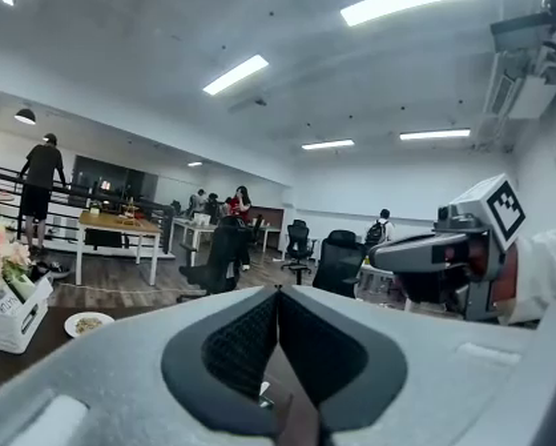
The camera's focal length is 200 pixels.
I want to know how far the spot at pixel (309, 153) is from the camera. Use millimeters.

5511 mm.

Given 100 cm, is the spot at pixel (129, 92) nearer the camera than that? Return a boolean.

False

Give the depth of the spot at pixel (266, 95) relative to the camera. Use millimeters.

3362 mm.

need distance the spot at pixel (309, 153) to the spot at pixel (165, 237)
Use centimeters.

429.2 cm.

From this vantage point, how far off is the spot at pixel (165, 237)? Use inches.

148.1 in.

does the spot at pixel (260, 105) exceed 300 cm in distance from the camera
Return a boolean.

True

